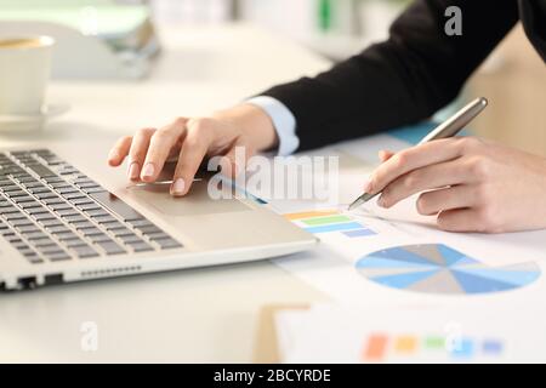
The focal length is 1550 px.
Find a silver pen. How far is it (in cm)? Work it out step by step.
Location: (441, 133)
Opposite edges: (348, 209), (485, 98)
Span in the image = sqrt((485 - 348)**2 + (209 - 98)**2) = 176 px
Actual span ~ 13.3 cm
Distance from the camera = focal length * actual span / span in the image = 1550 * 13.3 / 176 = 117.1 cm
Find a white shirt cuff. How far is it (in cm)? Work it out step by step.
Location: (279, 123)
Opposite edges: (265, 96), (295, 149)
Span in the image = sqrt((295 - 265)**2 + (149 - 96)**2) = 61 px
Actual span ~ 5.3 cm
Distance from the camera = focal length * actual span / span in the image = 1550 * 5.3 / 61 = 134.7 cm
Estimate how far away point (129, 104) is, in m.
1.55
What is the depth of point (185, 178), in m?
1.15
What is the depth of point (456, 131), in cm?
117.7
